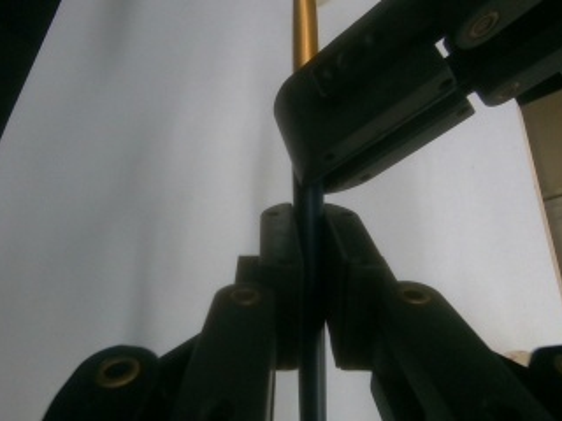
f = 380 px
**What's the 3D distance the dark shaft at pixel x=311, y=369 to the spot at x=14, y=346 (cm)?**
8.4 cm

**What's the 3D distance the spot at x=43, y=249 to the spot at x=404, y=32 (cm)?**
11.7 cm

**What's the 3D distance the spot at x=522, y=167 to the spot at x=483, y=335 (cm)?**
24.3 cm

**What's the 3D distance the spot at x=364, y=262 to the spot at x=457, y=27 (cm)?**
5.6 cm

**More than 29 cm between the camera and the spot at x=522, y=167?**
Yep

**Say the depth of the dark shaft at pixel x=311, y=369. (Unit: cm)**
8.8 cm

